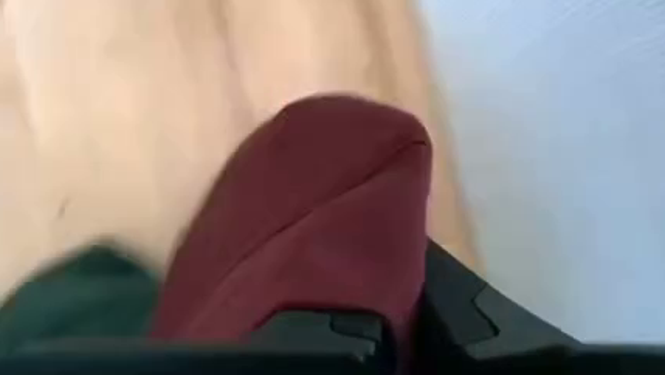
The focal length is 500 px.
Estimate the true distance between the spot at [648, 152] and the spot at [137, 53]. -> 27.5 cm
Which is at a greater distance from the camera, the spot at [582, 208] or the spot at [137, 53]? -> the spot at [137, 53]
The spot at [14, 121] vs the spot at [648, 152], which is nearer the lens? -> the spot at [648, 152]
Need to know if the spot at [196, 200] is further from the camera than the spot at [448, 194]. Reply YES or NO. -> NO
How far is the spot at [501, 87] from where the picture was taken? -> 29.7 cm
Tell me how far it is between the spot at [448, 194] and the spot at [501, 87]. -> 8.7 cm
